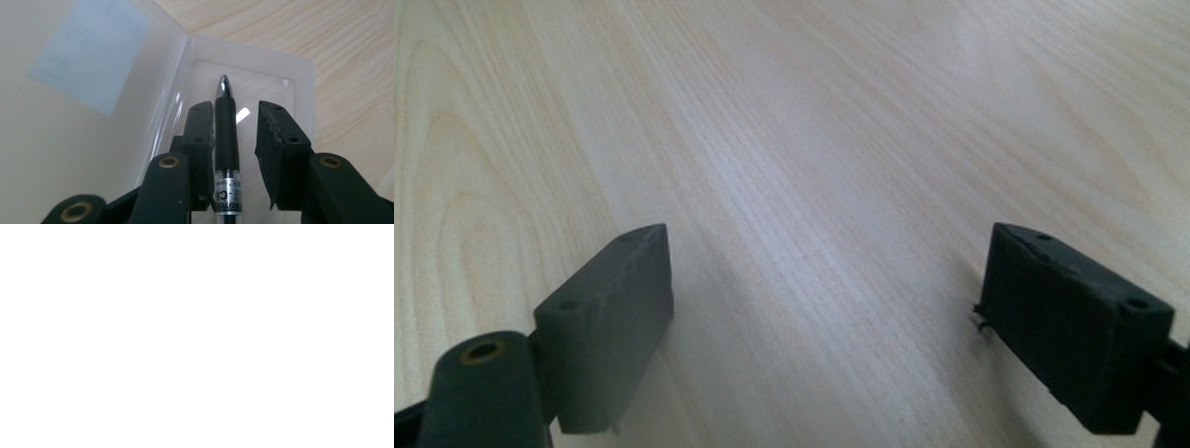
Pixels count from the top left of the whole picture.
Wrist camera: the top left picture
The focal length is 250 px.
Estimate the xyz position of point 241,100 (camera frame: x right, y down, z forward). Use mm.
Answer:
(26, -7, 145)

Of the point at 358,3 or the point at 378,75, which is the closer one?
the point at 378,75

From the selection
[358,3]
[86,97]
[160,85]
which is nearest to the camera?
[86,97]

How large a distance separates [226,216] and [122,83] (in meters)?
0.07

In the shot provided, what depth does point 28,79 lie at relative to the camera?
0.08 metres

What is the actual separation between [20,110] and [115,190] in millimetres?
44

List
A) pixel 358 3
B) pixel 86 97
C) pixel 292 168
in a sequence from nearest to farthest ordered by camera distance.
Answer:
pixel 292 168 → pixel 86 97 → pixel 358 3

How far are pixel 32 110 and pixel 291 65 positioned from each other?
12.7 cm

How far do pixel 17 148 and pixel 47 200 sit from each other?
0.062 feet

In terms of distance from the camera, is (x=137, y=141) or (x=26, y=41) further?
(x=137, y=141)

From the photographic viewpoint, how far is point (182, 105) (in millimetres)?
142

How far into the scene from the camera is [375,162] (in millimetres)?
133

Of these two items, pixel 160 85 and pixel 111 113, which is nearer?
pixel 111 113

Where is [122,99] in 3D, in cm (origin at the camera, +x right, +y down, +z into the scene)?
(-3.2, -0.5, 10.7)

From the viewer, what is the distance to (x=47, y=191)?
8.3 cm

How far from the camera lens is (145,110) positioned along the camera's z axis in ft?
0.38

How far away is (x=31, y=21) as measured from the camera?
8.6 cm

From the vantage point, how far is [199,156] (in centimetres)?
7.6

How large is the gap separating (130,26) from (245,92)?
7.4 centimetres

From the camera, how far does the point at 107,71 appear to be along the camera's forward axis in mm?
104

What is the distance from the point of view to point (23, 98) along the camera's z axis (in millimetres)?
81

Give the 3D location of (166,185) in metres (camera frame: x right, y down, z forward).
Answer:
(-0.007, 0.018, 0.063)

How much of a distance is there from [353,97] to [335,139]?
3.5cm
